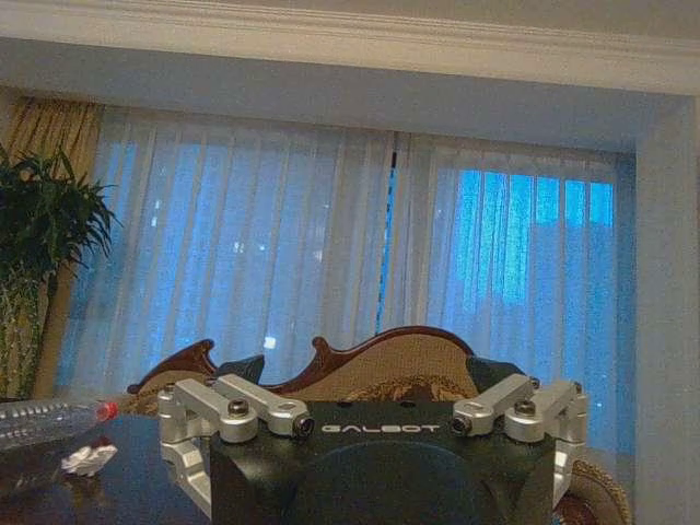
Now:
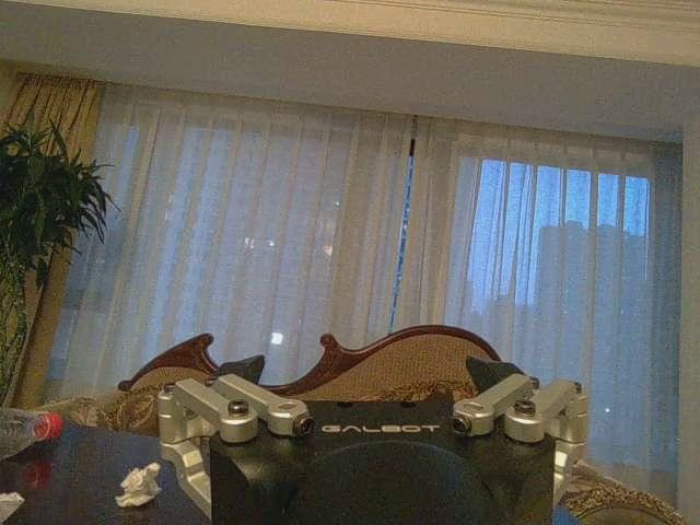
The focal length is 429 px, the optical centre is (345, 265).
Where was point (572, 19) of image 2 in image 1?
[530, 48]
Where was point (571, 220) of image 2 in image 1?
[542, 224]
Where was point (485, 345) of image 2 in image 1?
[463, 344]
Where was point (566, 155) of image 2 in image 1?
[535, 165]
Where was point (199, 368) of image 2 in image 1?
[202, 370]
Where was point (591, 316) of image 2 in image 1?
[561, 313]
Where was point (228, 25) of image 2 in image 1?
[220, 57]
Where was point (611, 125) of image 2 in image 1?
[574, 138]
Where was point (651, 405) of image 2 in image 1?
[616, 392]
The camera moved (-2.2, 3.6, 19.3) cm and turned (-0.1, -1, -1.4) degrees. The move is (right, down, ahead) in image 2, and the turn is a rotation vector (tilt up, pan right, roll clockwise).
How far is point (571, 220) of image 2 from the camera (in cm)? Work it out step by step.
Same point in image 1: (542, 224)
Lens distortion: small
With the camera's turn undone = (542, 224) rotated by (0.1, 1, 1.4) degrees = (552, 228)
Shift in x = 552 - 571 = -19 px
Pixels from centre = 552 - 345 = 207 px
Depth = (focal length × move right - pixels from centre × move ahead) / shift = (429 × (-2.2) - 207 × 19.3) / (-19) = (-943.8 - 3995.1) / (-19) = -4938.9 / (-19) = 259.9 cm
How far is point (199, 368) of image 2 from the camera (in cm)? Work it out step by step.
Same point in image 1: (202, 370)
Lens distortion: small
With the camera's turn undone = (202, 370) rotated by (0.1, 1, 1.4) degrees = (208, 365)
Shift in x = 208 - 199 = 9 px, too small to triangulate
Depth ≈ 192.1 cm
